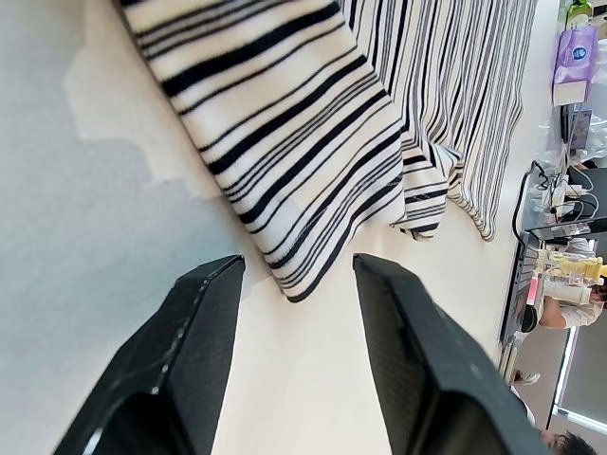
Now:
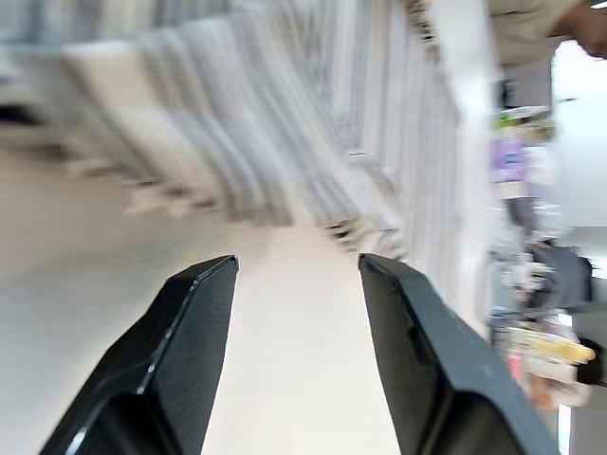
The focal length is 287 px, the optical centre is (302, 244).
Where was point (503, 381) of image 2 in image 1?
on the gripper
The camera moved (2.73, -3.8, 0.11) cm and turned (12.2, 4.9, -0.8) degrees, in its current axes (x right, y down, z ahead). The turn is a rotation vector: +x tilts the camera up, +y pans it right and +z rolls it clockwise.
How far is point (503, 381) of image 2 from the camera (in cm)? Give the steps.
Same point in image 1: it moves with the camera, so can't triangulate
Estimated depth: about 5.1 cm
